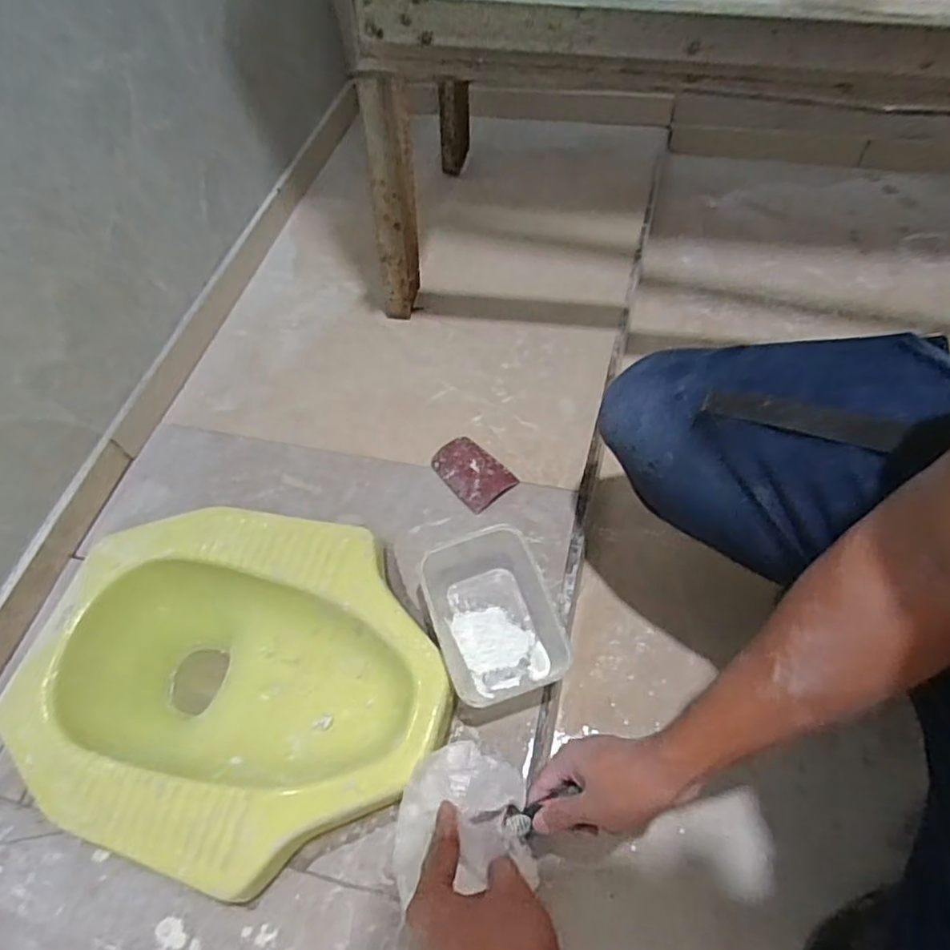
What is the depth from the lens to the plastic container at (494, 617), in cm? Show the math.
Opposite edges: (465, 536), (524, 694)
Actual size parallel to the image plane ≈ 17.8 cm
Size in pixels = √((524 − 465)² + (694 − 536)²) = 169 px
Focal length ≈ 630 px
Distance from the camera = focal length × actual size / size in pixels = 630 × 17.8 / 169 = 66.4 cm
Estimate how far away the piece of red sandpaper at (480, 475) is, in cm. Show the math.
Opposite edges: (443, 445), (497, 499)
Actual size parallel to the image plane ≈ 9.5 cm
Size in pixels = √((497 − 443)² + (499 − 445)²) = 76 px
Distance from the camera = focal length × actual size / size in pixels = 630 × 9.5 / 76 = 78.8 cm
